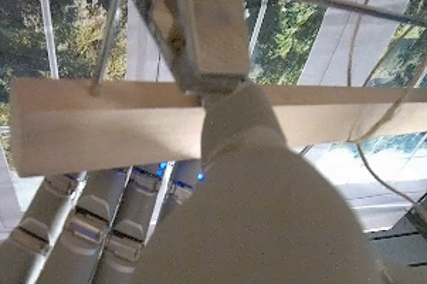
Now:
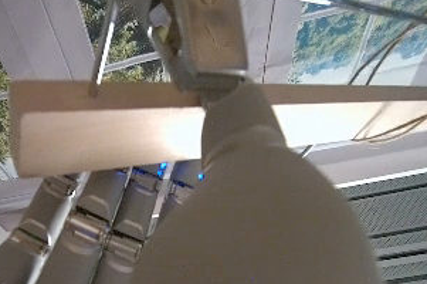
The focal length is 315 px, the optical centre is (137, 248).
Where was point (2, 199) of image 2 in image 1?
out of view
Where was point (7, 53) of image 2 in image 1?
out of view
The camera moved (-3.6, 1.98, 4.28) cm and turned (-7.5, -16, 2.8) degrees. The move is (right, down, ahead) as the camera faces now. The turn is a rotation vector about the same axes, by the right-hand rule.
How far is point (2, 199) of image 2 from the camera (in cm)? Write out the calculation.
Match in image 1: out of view, so can't triangulate
Estimated depth ≈ 81.6 cm
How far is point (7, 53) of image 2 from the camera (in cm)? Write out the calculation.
Match in image 1: out of view, so can't triangulate
Estimated depth ≈ 51.8 cm
